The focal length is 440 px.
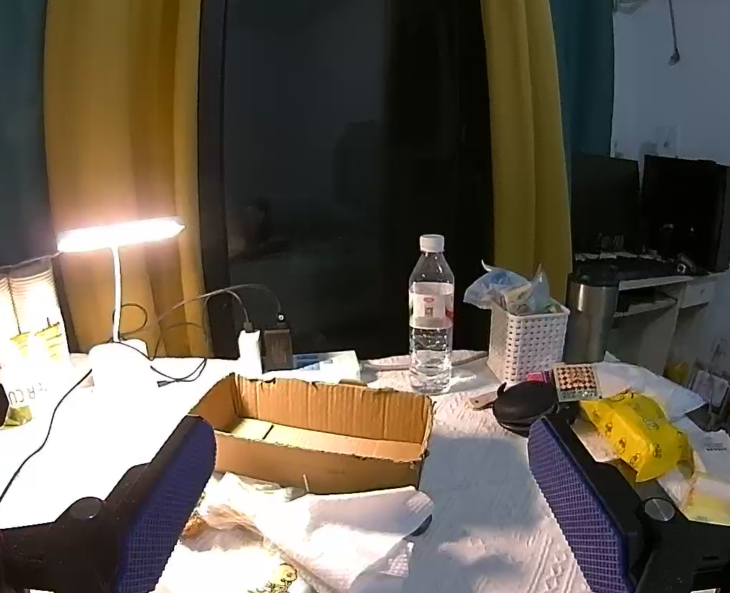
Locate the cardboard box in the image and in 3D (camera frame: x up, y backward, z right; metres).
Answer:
(317,429), at (-0.165, -0.529, -0.059)

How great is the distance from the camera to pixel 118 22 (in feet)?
1.80

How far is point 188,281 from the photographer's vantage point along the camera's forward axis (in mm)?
782

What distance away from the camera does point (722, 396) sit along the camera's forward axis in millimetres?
1530

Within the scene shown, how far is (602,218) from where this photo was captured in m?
1.55

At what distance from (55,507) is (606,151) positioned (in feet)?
6.28

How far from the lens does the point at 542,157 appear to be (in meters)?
1.08

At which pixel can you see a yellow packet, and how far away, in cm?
[635, 429], 41.6 cm

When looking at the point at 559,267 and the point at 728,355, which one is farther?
the point at 728,355

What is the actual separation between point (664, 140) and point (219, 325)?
2072 mm

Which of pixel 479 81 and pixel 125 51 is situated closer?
pixel 125 51

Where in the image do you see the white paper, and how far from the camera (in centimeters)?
(355, 531), 32.1 centimeters

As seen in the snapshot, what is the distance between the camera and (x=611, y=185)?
1521 millimetres

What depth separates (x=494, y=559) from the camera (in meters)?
0.33

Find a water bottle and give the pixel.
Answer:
[430,316]

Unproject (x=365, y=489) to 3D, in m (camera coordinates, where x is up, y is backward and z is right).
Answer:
(-0.187, -0.398, 0.000)

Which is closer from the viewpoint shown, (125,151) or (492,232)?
(125,151)

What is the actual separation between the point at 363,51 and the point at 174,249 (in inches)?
27.12

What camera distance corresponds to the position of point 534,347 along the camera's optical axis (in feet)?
1.99

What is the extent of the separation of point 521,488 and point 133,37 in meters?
0.90

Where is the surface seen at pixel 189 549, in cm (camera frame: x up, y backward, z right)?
(-23.4, -33.6, -16.3)
